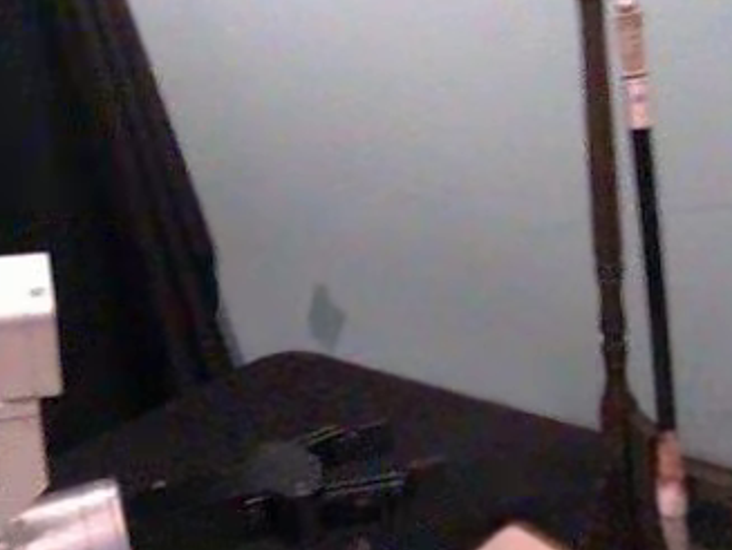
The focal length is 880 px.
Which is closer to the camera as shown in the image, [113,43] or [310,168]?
[310,168]

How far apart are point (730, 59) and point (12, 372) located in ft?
1.381

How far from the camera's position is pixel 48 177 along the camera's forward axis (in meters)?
0.960

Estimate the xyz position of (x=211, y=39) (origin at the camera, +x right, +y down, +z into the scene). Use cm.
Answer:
(-15.7, -23.8, 89.4)

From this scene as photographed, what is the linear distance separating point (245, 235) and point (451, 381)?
1.019 feet

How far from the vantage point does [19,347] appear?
0.305 m

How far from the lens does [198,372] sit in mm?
1074

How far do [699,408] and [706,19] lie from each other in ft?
0.836

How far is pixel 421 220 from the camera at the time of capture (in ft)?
2.496

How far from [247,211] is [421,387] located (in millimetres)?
289

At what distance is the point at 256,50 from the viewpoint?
2.776ft

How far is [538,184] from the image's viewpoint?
0.652m

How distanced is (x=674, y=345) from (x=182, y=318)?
2.029ft

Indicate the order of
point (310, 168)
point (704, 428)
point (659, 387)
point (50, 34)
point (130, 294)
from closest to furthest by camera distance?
point (659, 387)
point (704, 428)
point (310, 168)
point (50, 34)
point (130, 294)

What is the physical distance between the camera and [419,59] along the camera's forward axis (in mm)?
695

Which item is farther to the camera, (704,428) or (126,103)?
(126,103)

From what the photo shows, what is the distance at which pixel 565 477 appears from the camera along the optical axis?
0.621 meters

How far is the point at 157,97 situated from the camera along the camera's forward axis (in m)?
1.002

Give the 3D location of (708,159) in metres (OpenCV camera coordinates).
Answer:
(0.204, -0.069, 0.546)

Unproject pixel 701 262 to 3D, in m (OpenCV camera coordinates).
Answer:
(0.212, -0.007, 0.574)

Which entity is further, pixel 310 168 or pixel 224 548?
pixel 310 168

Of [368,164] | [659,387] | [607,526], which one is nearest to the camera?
[659,387]

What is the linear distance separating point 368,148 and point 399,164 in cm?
3.8
